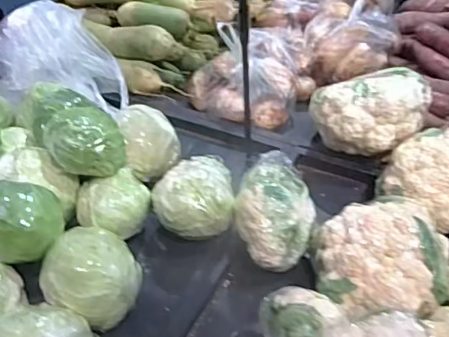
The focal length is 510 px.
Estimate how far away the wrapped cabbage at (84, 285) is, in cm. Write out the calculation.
Edge pixels: (48, 251), (136, 302)
True size ≈ 16.2 cm
Size in the image = sqrt((136 - 48)^2 + (302 - 251)^2) = 102 px
Depth = focal length * true size / size in the image = 510 * 16.2 / 102 = 81.0 cm
